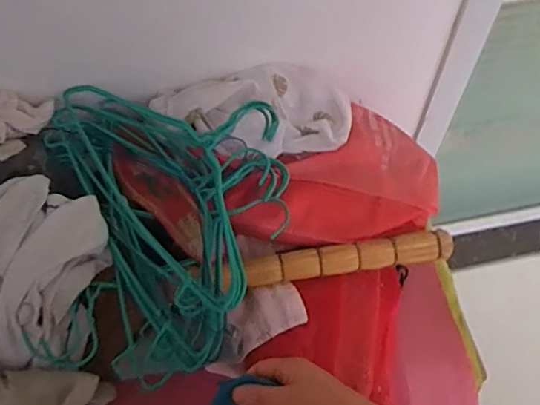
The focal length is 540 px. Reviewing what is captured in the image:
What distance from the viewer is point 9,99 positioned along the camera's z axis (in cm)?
74.5

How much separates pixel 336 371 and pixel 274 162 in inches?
11.50

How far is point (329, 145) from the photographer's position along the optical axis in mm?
780

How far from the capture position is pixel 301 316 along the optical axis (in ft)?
2.362

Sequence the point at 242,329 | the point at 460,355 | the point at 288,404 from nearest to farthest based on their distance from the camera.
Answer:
the point at 288,404
the point at 242,329
the point at 460,355

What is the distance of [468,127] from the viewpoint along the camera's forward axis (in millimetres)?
1481

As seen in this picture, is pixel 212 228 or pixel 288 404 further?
pixel 212 228

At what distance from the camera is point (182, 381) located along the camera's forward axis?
730 mm

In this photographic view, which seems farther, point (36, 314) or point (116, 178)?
point (116, 178)

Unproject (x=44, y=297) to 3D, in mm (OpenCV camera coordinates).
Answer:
(-271, 114, 648)

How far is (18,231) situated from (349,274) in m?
0.438

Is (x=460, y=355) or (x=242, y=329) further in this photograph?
(x=460, y=355)

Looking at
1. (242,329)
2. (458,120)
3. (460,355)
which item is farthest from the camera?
(458,120)

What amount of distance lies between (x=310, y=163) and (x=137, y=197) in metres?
0.256

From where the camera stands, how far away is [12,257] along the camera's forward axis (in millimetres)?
644

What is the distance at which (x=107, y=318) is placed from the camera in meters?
0.722

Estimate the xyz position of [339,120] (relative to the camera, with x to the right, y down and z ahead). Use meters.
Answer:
(0.102, -0.120, 0.790)

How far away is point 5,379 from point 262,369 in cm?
32.9

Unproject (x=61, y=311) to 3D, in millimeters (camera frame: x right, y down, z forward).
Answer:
(-255, 133, 658)

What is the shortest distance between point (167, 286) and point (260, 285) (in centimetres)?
12.7

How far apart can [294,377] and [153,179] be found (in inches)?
16.34

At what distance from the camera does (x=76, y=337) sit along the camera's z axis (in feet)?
2.157

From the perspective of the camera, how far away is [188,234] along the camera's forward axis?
776mm
